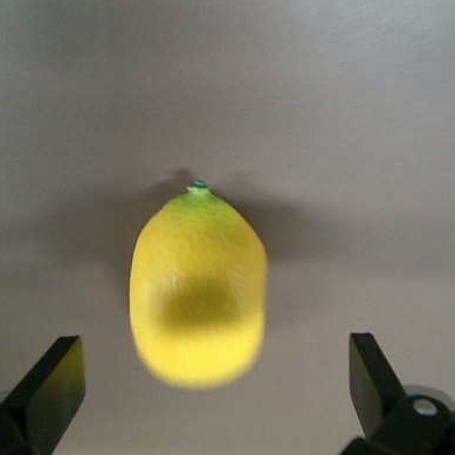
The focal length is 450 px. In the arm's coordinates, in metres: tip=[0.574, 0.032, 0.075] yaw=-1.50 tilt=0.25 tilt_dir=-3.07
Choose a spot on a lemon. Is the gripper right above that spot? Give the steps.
Lemon: at (199, 285)
Spot straight below the gripper: (219, 316)
Error right in the picture ≈ -0.007 m
Error up in the picture ≈ 0.013 m
Picture right, in the arm's axes = (cos(yaw), sin(yaw)) = (cos(-1.50), sin(-1.50)) = (0.071, -0.997)
Picture up, in the arm's axes = (-sin(yaw), cos(yaw)) = (0.997, 0.071)
Move = error right × picture right + error up × picture up = -0.007 × (0.071, -0.997) + 0.013 × (0.997, 0.071) = (0.012, 0.008) m
New position = tip + move = (0.574, 0.032) + (0.012, 0.008) = (0.586, 0.040) m
Distance to move = √(0.012² + 0.008²) = 0.014 m
Lined up (within 0.02 m)? 0.014 < 0.02, so yes
